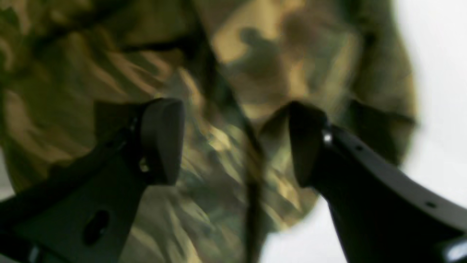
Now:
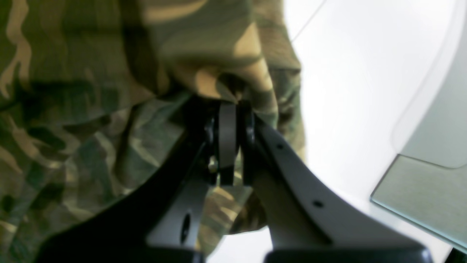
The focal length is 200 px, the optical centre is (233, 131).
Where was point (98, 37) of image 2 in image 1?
out of view
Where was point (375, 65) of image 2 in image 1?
out of view
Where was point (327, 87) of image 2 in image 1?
[435, 19]
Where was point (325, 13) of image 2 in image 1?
out of view
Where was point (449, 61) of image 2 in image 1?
out of view
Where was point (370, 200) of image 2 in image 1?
out of view
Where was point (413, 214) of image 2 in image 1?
out of view
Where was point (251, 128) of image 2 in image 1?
on the gripper
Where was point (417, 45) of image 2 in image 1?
out of view
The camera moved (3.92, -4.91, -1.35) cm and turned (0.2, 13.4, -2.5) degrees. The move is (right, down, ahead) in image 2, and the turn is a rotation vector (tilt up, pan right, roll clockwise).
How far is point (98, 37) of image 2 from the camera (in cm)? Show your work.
In image 1: out of view, so can't triangulate
Depth ≈ 12.5 cm
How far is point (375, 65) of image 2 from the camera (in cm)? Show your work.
In image 1: out of view, so can't triangulate
Depth ≈ 29.2 cm
